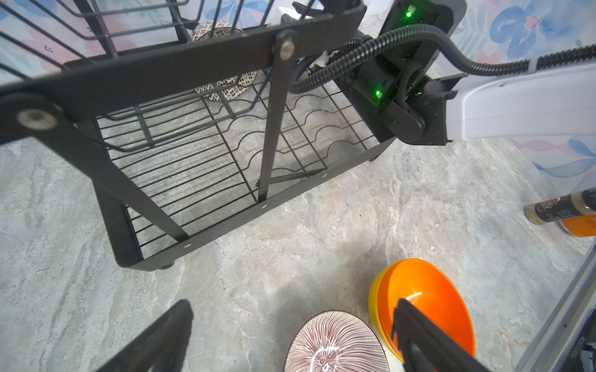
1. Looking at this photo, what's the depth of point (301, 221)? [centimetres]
About 32.6 centimetres from the camera.
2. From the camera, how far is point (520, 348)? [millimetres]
Close to 316 millimetres.
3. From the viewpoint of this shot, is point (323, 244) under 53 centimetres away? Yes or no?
yes
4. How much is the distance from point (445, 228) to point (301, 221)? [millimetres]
I get 263 millimetres.
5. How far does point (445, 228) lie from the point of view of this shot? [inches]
14.6 inches, roughly.
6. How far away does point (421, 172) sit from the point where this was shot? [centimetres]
Its depth is about 40.7 centimetres.
